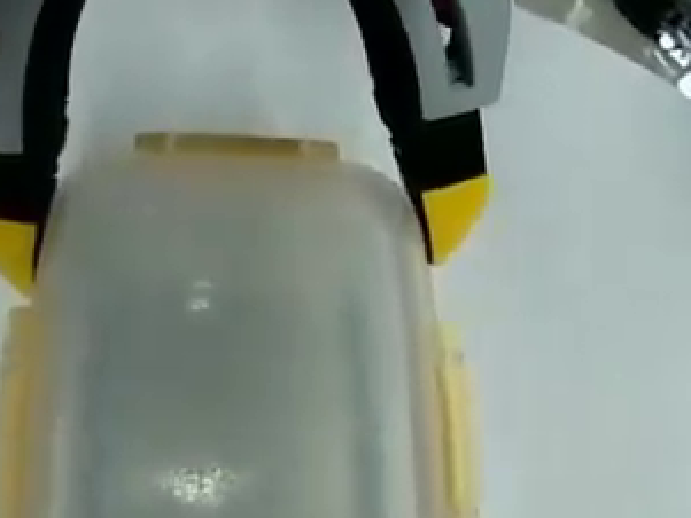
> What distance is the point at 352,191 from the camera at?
15.8cm
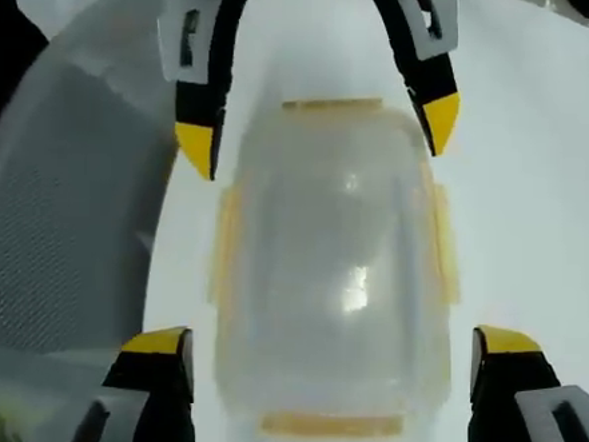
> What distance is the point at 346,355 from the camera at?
17.7cm
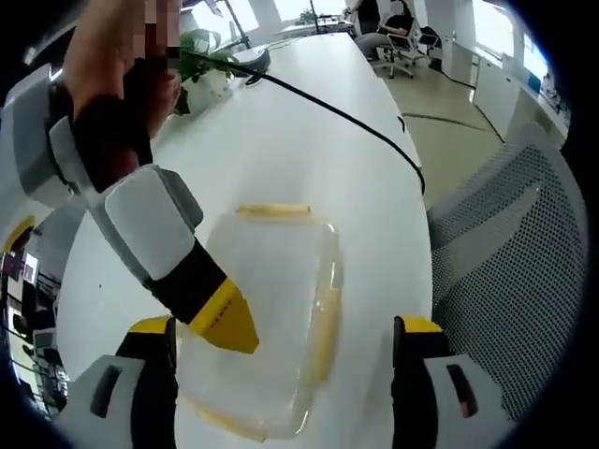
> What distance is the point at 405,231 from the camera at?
19.9cm
